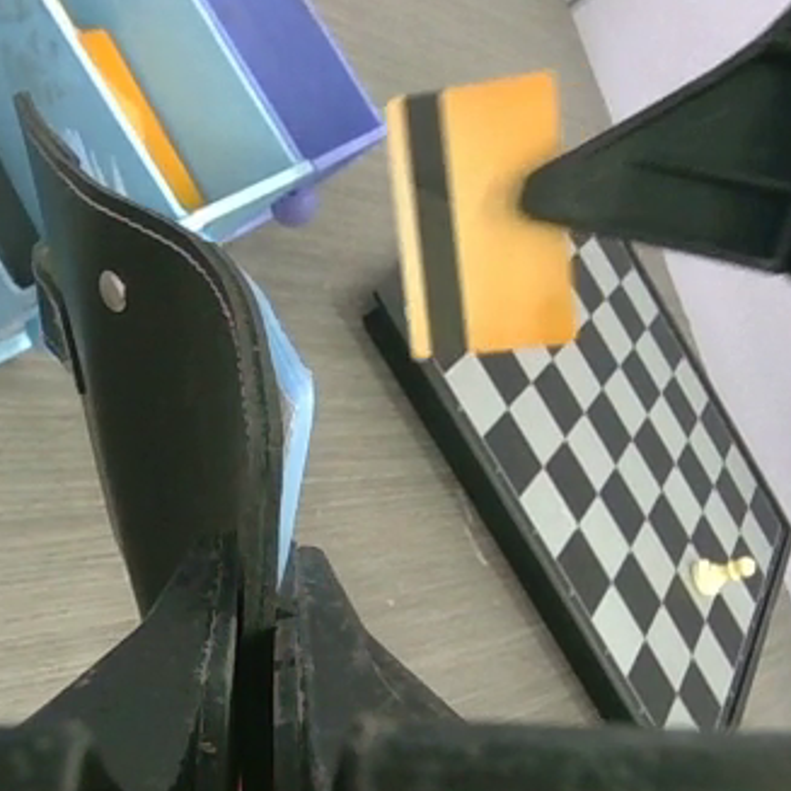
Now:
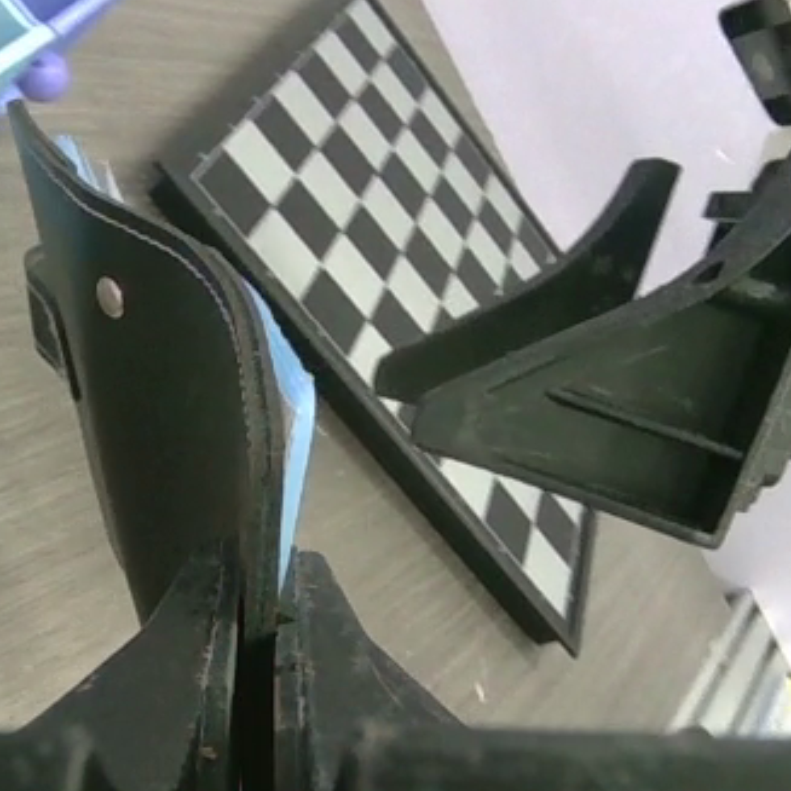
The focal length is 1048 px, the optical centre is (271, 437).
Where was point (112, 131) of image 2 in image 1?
[339, 262]
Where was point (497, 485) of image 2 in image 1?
[644, 644]
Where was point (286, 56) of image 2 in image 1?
hidden
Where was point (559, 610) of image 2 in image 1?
hidden
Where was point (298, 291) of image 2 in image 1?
[485, 429]
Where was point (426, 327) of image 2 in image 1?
[602, 487]
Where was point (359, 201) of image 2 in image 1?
[555, 360]
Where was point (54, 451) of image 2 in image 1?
hidden
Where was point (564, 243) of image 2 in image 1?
[754, 437]
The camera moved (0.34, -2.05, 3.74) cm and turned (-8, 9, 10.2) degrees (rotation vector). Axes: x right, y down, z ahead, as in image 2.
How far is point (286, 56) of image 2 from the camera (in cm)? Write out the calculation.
Same point in image 1: hidden, so can't triangulate
Depth by eye ≈ 55.3 cm
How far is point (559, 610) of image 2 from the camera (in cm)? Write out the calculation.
Same point in image 1: hidden, so can't triangulate
Depth by eye ≈ 53.3 cm
